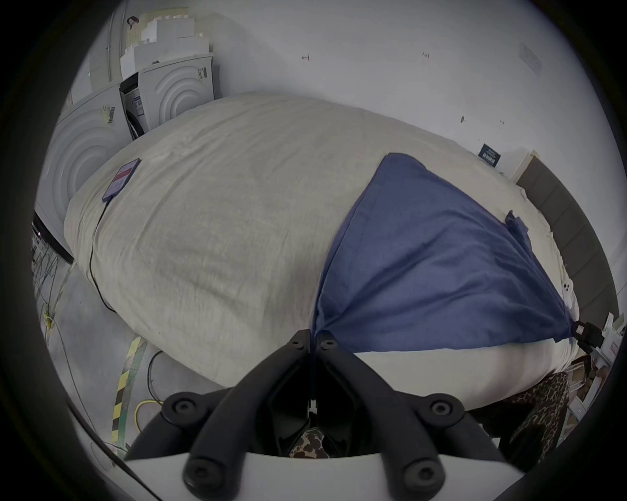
What distance is point (163, 302) from the camera at? I need it in inches. Return JSON. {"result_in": 6.6}
What's the distance between point (163, 302) and point (232, 207)? I need it in inches. Return JSON. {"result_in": 6.4}
For point (247, 116) and point (471, 248), how much farther from the camera is the first? I need it in inches. Return JSON. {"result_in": 10.0}
How far back from the lens is point (447, 182)? I need it in inches. Return JSON. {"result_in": 13.5}
Estimate the real-world distance between point (418, 145) and point (247, 116). I need it in inches. Return JSON. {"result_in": 23.6}
which is deeper point (232, 207) or point (418, 145)
Return JSON. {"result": "point (418, 145)"}
the depth at point (359, 234)? I need it in inches. Return JSON. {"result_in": 9.0}
how far away is point (447, 182) from point (359, 234)
I need it in inches. Return JSON. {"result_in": 12.3}
